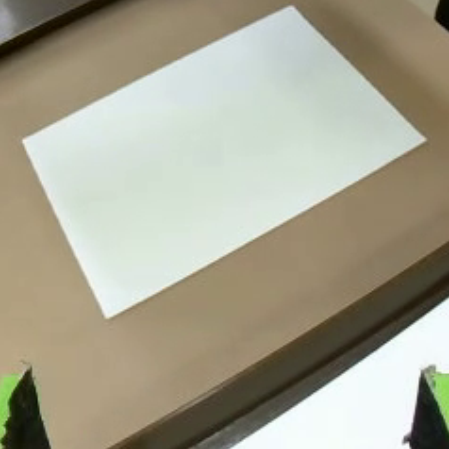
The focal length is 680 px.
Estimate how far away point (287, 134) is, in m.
0.572
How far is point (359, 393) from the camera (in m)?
0.434
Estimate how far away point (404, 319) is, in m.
0.457
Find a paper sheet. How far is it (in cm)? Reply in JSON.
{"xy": [246, 133], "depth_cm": 58.1}
